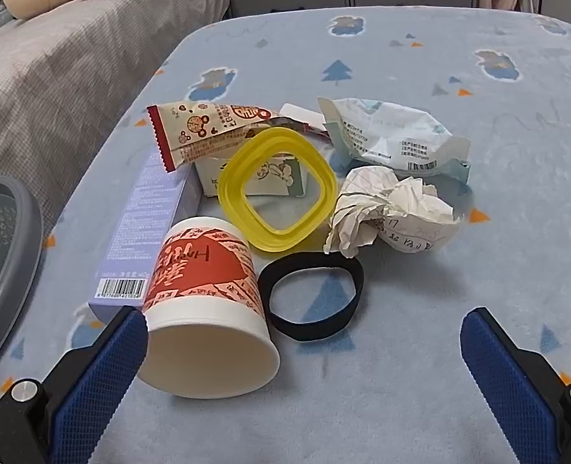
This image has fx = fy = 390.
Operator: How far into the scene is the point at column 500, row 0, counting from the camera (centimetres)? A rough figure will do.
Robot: 110 cm
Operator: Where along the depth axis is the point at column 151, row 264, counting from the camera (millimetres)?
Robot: 225 mm
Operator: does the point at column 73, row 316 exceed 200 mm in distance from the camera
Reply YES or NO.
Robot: YES
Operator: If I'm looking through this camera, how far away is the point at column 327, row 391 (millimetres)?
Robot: 192 mm
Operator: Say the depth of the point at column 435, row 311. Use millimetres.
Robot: 211 mm
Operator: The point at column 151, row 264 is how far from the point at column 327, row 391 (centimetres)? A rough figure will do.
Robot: 12 cm
